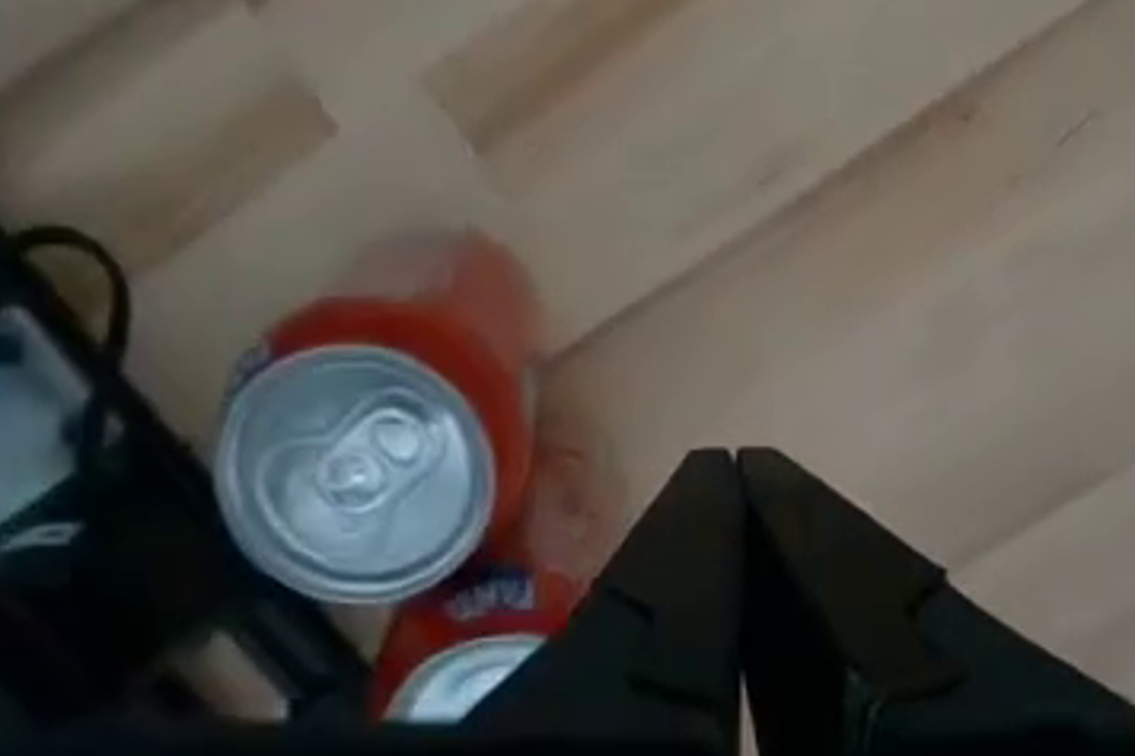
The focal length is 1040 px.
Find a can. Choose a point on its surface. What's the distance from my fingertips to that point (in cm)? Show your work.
Where the fingertips would meet: pixel (721, 500), depth: about 11.0 cm
Can: pixel (467, 633), depth: about 21.5 cm
Ahead = object depth - fingertip depth = 21.5 - 11.0 = 10.5 cm
Right of the fingertips: about -4.3 cm
Down from the fingertips: about 4.6 cm
Distance = sqrt(ahead^2 + right^2 + down^2) = sqrt(10.5^2 + (-4.3)^2 + 4.6^2) = 12.2 cm
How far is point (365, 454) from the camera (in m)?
0.20
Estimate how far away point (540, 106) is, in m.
0.30
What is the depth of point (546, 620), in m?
0.21
